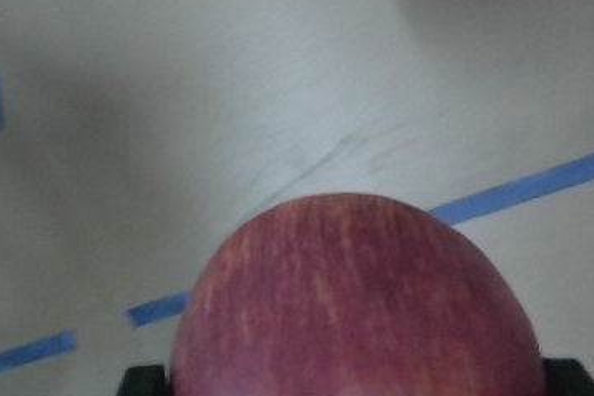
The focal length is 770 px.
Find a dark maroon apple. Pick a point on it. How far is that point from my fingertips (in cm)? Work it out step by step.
Where the fingertips would meet: pixel (349, 393), depth: about 16.0 cm
Dark maroon apple: pixel (358, 373), depth: about 12.1 cm
Forward = object depth - fingertip depth = 12.1 - 16.0 = -3.9 cm
Right of the fingertips: about -0.2 cm
Down from the fingertips: about -1.7 cm
Distance = sqrt(forward^2 + right^2 + down^2) = sqrt((-3.9)^2 + (-0.2)^2 + (-1.7)^2) = 4.3 cm
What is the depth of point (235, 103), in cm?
28.1
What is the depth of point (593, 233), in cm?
28.3
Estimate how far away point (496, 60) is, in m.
0.26
